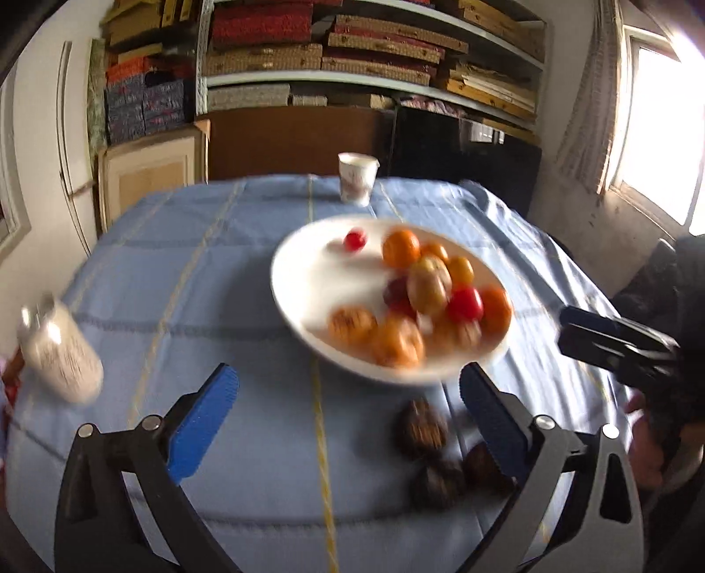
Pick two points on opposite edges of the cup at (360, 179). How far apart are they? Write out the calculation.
Real size: about 6.4 cm
Endpoints: (339, 175), (374, 182)
Size in the image = sqrt((374 - 339)^2 + (182 - 175)^2) = 36 px
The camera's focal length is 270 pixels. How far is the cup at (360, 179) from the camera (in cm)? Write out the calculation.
Distance = focal length * real size / size in the image = 270 * 6.4 / 36 = 48.0 cm
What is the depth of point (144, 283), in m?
0.267
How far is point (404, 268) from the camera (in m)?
0.312
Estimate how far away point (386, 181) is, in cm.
58.6
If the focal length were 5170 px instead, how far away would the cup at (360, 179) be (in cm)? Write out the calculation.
Distance = focal length * real size / size in the image = 5170 * 6.4 / 36 = 919.1 cm
